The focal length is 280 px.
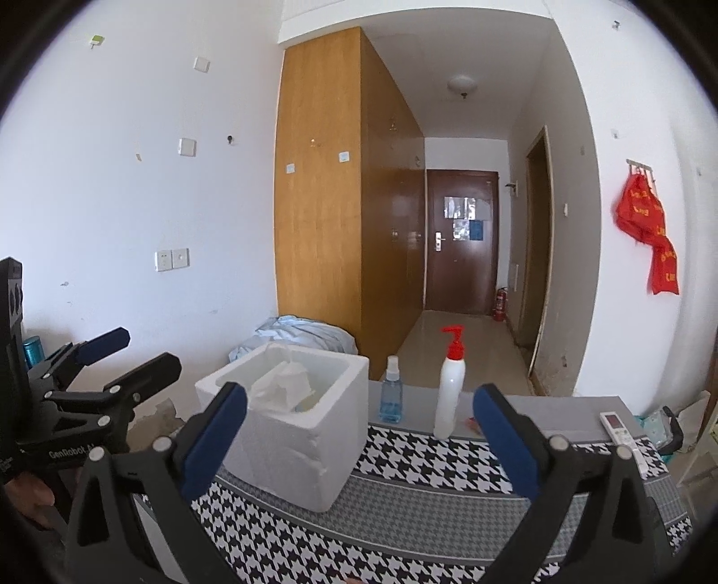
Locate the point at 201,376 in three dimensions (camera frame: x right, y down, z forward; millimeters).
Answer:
(-801, 357, 1203)

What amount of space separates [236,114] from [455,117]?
8.520ft

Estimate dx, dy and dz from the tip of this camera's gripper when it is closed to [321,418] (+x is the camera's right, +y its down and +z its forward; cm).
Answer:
(-3.8, 7.5, 12.5)

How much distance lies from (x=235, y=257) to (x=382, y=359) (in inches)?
50.70

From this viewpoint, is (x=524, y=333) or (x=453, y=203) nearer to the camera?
(x=524, y=333)

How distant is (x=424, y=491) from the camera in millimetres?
315

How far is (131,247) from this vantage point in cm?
79.9

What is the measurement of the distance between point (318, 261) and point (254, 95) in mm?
1163

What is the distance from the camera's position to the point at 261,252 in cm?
157.1

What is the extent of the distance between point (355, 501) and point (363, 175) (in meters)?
1.482

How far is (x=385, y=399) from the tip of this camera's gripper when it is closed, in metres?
0.375

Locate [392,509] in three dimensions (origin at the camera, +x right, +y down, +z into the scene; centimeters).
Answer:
(4.4, 26.8, 29.0)

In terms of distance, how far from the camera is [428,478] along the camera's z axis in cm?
34.1

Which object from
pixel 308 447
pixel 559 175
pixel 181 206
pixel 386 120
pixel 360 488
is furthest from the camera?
pixel 386 120

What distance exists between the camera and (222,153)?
1147 mm

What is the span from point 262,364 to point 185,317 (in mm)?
961

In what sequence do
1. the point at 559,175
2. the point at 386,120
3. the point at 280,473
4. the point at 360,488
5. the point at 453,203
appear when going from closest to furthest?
the point at 280,473 → the point at 360,488 → the point at 559,175 → the point at 386,120 → the point at 453,203

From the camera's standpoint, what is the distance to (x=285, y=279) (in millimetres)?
1714

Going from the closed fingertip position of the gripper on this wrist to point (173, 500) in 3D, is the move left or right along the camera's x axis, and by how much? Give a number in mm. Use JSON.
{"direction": "left", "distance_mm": 47}

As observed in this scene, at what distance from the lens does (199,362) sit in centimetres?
118.7

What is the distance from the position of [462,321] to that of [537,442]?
11.907ft

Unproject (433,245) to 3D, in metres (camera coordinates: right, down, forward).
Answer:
(1.041, -0.844, 3.726)

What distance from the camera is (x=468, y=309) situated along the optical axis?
3.736m

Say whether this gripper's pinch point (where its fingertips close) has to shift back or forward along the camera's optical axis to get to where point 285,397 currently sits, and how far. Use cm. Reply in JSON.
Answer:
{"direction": "forward", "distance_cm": 13.2}

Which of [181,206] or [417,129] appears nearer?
[181,206]

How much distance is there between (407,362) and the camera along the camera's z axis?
7.733 feet

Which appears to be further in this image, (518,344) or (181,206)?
(518,344)
